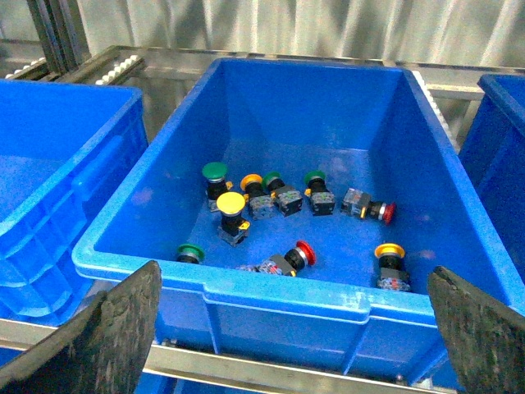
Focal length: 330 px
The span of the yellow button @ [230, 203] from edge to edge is four centimetres.
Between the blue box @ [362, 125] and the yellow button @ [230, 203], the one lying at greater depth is the blue box.
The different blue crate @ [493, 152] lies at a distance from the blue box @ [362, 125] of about twenty-three centimetres.
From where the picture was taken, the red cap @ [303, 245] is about forty-five centimetres away.
